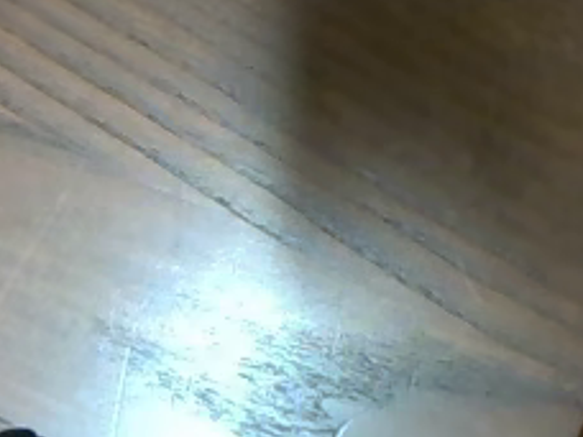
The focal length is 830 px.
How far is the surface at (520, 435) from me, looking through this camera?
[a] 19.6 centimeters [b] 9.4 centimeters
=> [a] 19.6 centimeters
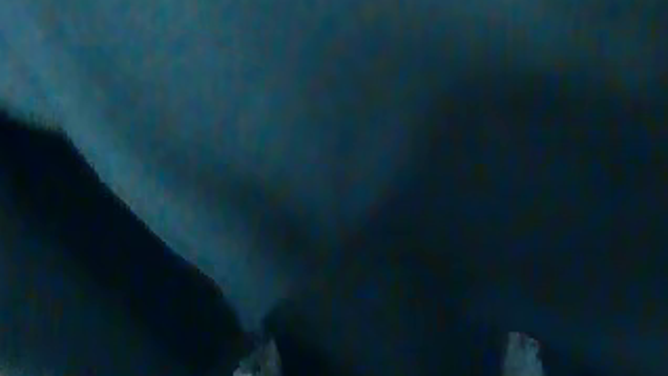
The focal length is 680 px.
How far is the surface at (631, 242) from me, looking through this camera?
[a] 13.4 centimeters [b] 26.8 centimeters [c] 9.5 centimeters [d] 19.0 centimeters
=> [c] 9.5 centimeters
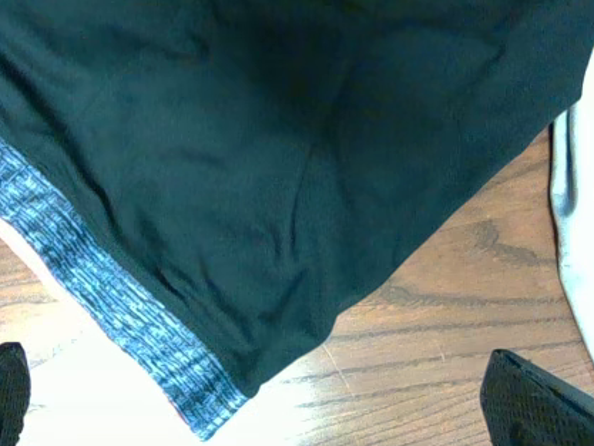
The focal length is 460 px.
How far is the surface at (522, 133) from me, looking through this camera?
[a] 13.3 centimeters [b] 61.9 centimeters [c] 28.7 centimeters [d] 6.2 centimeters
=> [c] 28.7 centimeters
